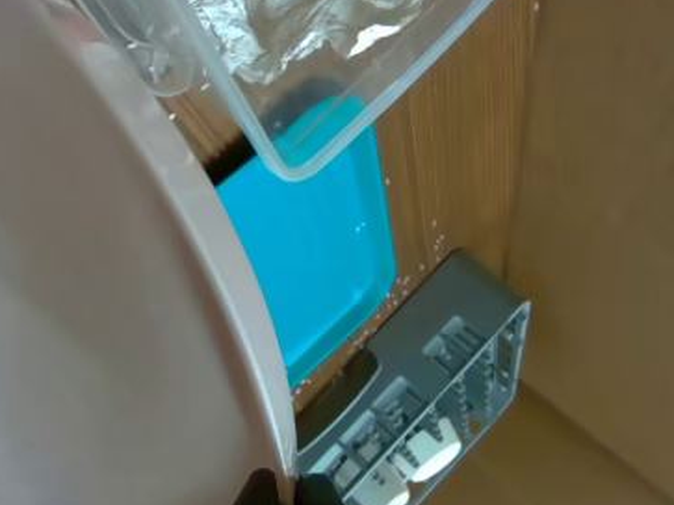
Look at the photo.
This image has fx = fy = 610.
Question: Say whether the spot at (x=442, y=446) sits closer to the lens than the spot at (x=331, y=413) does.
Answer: no

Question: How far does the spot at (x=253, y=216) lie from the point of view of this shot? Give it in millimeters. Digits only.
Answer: 413

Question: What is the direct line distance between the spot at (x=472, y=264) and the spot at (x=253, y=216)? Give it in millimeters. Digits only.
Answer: 388

